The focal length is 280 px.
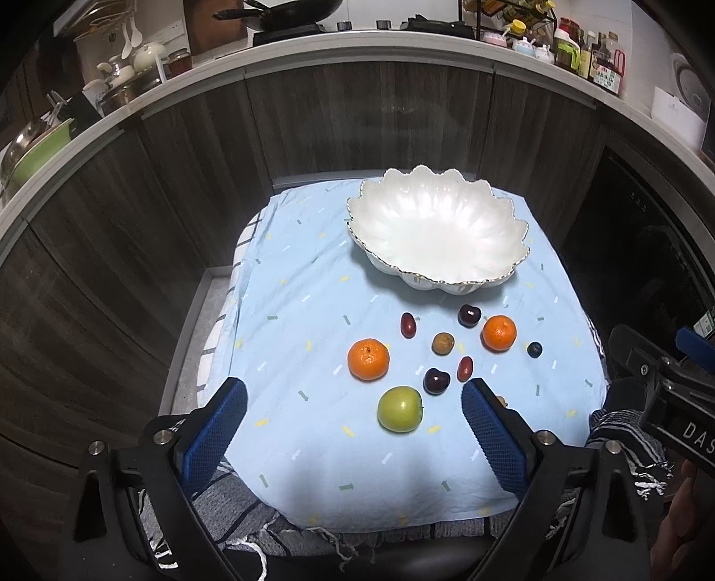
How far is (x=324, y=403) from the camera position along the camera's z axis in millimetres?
298

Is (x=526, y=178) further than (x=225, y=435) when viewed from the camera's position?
Yes

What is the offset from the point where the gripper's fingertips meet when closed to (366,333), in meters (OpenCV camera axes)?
(0.015, 0.002, 0.220)

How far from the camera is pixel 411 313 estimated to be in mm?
364

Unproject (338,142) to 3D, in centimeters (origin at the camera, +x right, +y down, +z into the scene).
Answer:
(-4.2, -41.2, 61.4)

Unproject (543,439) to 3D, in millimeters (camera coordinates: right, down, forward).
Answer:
(58, 41, 62)

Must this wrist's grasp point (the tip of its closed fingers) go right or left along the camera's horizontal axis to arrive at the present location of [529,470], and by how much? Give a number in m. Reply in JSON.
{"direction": "right", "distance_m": 0.049}

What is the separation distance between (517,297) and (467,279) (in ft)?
0.281

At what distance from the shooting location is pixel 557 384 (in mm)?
277

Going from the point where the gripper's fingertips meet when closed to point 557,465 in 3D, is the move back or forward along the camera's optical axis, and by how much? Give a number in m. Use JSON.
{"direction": "back", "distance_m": 0.081}

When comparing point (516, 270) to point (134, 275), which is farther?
point (134, 275)

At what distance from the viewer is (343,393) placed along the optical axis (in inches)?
11.94

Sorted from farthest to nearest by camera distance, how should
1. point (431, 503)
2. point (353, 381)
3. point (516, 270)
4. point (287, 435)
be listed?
point (516, 270), point (353, 381), point (287, 435), point (431, 503)

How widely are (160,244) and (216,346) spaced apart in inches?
24.33

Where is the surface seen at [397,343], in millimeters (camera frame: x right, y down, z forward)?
(53, 49, 339)

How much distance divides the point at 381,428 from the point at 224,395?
0.227m

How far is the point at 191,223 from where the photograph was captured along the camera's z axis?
81.1 centimetres

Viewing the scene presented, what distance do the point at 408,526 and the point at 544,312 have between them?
0.344 meters

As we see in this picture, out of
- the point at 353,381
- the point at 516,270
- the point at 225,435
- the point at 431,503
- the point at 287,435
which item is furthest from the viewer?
the point at 516,270

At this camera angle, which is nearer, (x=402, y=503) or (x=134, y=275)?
(x=402, y=503)

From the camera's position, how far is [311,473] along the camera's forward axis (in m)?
0.250

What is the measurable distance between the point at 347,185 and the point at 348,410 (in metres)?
0.456

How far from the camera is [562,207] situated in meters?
0.698

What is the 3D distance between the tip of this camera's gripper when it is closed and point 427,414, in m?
0.193

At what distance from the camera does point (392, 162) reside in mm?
660

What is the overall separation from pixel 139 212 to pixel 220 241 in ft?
1.105

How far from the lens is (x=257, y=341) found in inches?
13.64
